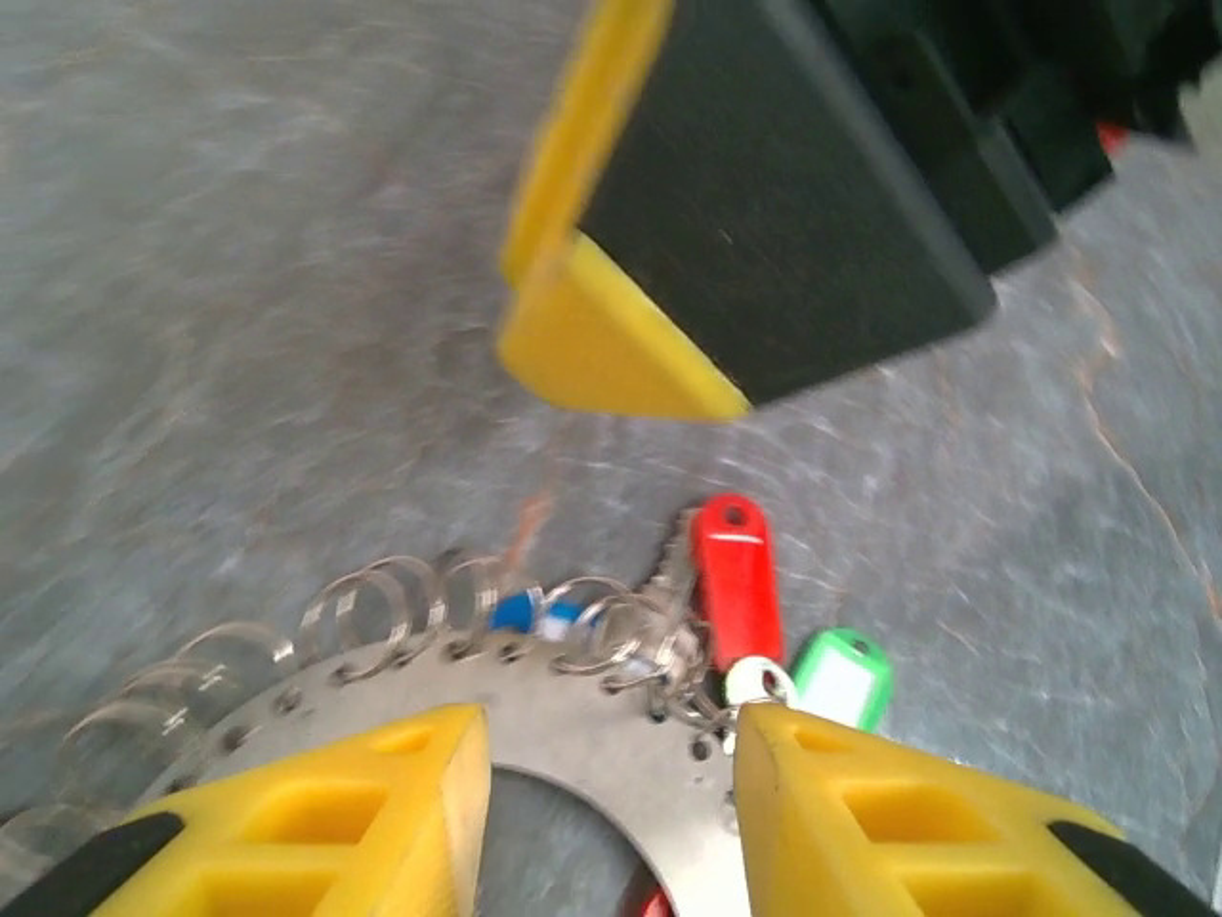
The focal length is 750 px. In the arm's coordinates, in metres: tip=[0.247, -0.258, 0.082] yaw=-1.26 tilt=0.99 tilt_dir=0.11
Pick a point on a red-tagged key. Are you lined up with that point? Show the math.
Red-tagged key: pixel (732, 543)
Going straight down, the gripper lands at: (512, 794)
Offset right in the image ≈ 0.051 m
Offset up in the image ≈ 0.058 m
Image right, in the arm's axes = (cos(yaw), sin(yaw)) = (cos(-1.26), sin(-1.26)) = (0.306, -0.952)
Image up, in the arm's axes = (-sin(yaw), cos(yaw)) = (0.952, 0.306)
Move = offset right * image right + offset up * image up = 0.051 * (0.306, -0.952) + 0.058 * (0.952, 0.306) = (0.071, -0.031) m
Goal = tip + move = (0.247, -0.258) + (0.071, -0.031) = (0.318, -0.289) m
Length of the move = sqrt(0.071^2 + (-0.031)^2) = 0.077 m
Lined up (within 0.02 m)? 0.077 >= 0.02, so no
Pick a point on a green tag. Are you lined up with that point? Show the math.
Green tag: pixel (842, 673)
Going straight down, the gripper lands at: (512, 794)
Offset right in the image ≈ 0.078 m
Offset up in the image ≈ 0.028 m
Image right, in the arm's axes = (cos(yaw), sin(yaw)) = (cos(-1.26), sin(-1.26)) = (0.306, -0.952)
Image up, in the arm's axes = (-sin(yaw), cos(yaw)) = (0.952, 0.306)
Move = offset right * image right + offset up * image up = 0.078 * (0.306, -0.952) + 0.028 * (0.952, 0.306) = (0.051, -0.066) m
Goal = tip + move = (0.247, -0.258) + (0.051, -0.066) = (0.298, -0.324) m
Length of the move = sqrt(0.051^2 + (-0.066)^2) = 0.083 m
Lined up (within 0.02 m)? 0.083 >= 0.02, so no
